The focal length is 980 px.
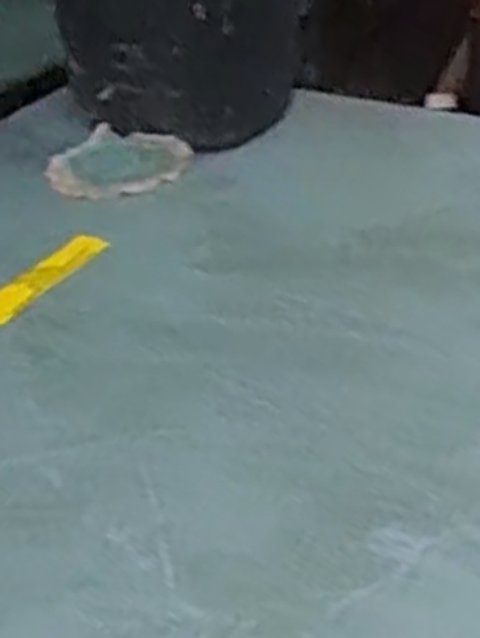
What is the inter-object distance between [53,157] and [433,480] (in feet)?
2.418

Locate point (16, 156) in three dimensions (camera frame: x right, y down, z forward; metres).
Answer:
(-0.283, -0.204, 1.247)

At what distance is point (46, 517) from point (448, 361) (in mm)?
373

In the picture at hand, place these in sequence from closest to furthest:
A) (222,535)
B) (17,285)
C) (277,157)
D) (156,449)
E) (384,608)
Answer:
(384,608) < (222,535) < (156,449) < (17,285) < (277,157)

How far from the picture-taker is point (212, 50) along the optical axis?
127.9 centimetres

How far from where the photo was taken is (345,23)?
2.194 meters

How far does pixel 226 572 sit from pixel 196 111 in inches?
29.59

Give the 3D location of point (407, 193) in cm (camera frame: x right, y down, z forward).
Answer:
(19.1, -14.2, 114.4)

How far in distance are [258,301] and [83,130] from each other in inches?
19.28

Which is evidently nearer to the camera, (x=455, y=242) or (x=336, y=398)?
(x=336, y=398)

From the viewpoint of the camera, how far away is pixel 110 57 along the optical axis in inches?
50.81

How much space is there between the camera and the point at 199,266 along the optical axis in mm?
1012

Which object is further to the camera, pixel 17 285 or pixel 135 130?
pixel 135 130

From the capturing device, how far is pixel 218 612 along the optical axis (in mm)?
650

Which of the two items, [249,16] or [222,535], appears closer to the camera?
[222,535]

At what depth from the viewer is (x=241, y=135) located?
4.233ft

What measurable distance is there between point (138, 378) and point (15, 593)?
0.247 m

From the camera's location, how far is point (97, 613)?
25.72 inches

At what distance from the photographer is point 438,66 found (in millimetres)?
2182

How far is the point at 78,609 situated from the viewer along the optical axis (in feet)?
2.156

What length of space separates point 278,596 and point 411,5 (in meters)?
1.755

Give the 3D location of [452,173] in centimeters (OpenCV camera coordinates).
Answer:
(24.9, -16.8, 117.8)

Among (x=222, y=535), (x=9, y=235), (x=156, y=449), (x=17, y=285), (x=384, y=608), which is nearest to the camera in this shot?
(x=384, y=608)
